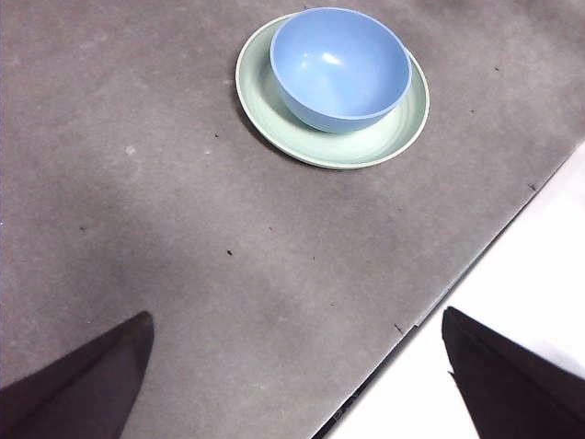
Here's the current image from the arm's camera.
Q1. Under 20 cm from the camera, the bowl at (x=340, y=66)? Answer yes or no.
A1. No.

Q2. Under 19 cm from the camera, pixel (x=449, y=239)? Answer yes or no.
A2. No.

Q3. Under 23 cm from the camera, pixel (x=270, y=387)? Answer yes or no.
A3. No.

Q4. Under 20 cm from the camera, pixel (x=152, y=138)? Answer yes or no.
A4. No.

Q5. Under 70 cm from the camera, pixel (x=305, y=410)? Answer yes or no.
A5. Yes.

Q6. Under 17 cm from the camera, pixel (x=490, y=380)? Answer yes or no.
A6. Yes.

